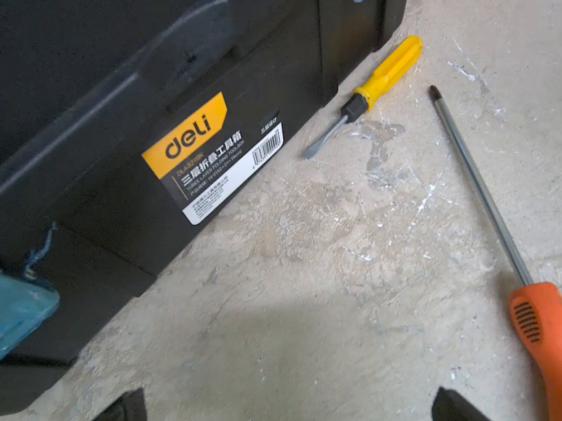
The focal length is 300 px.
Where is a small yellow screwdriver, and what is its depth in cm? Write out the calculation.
Pixel: (404, 57)
Edges: (306, 158), (420, 39)
Apparent size = sqrt((420 - 306)^2 + (158 - 39)^2) = 165 px
Real size: about 12.6 cm
Distance from the camera = focal length * real size / apparent size = 300 * 12.6 / 165 = 22.9 cm
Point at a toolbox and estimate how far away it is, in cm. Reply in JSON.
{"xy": [90, 103], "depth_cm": 10.7}
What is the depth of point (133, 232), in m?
0.16
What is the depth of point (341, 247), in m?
0.19
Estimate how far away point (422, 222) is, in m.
0.19
